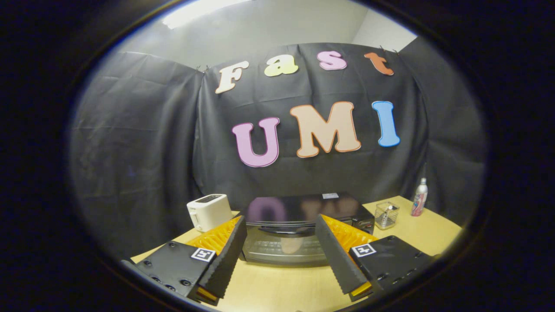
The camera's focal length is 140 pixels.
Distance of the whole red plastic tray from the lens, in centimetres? not in view
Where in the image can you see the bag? no bag visible
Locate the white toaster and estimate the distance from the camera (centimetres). [209, 211], 52.8 centimetres
